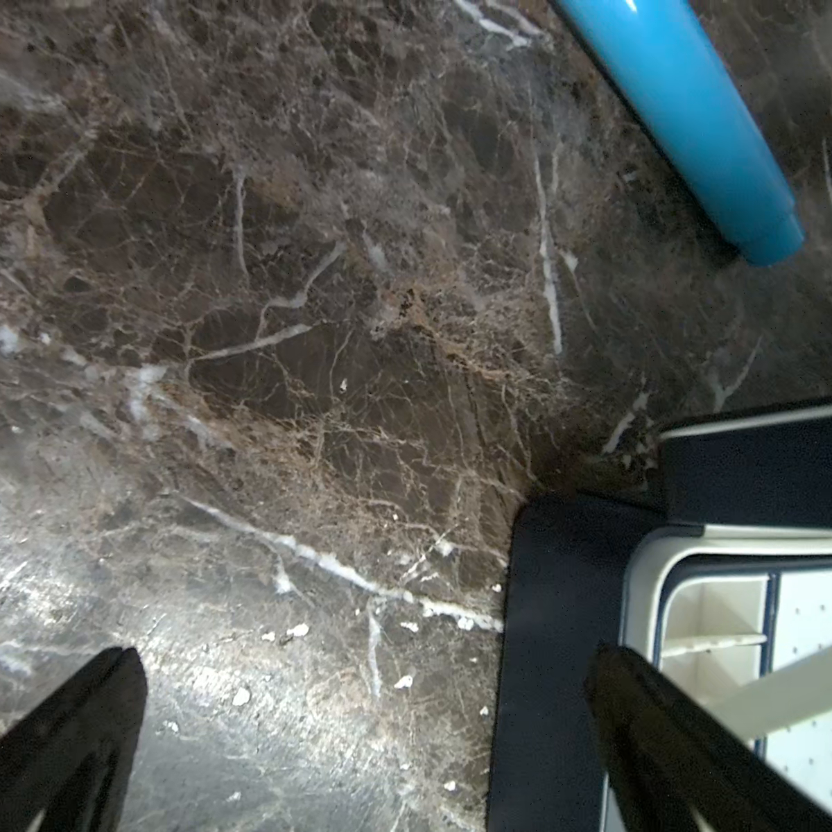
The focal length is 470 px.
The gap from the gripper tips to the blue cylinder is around 25 cm.
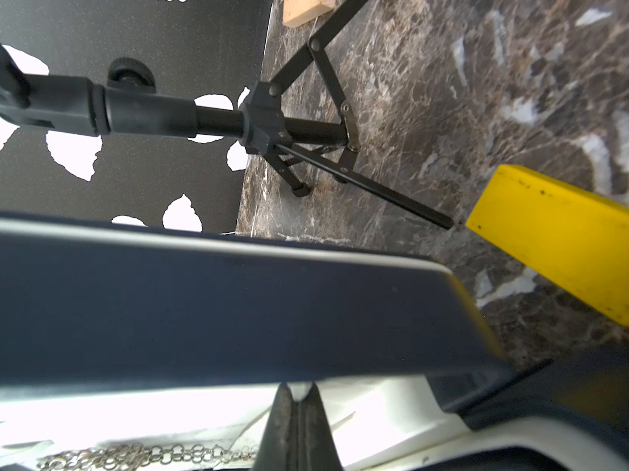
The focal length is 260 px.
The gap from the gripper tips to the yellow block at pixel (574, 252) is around 11 cm.
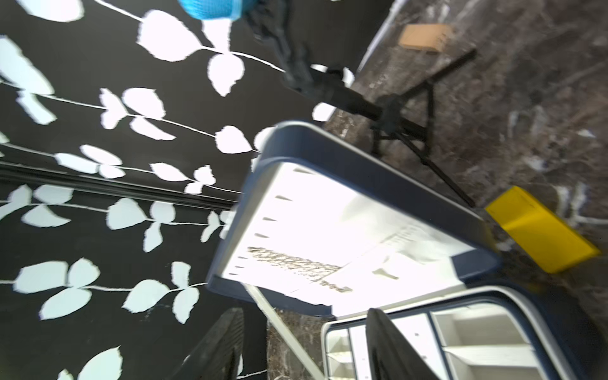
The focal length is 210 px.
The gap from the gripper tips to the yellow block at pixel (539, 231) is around 19 cm.
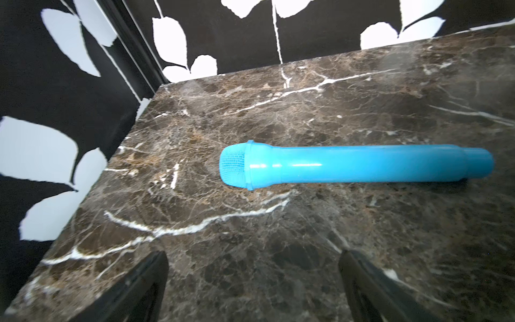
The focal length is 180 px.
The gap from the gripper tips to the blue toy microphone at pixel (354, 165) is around 12 cm.
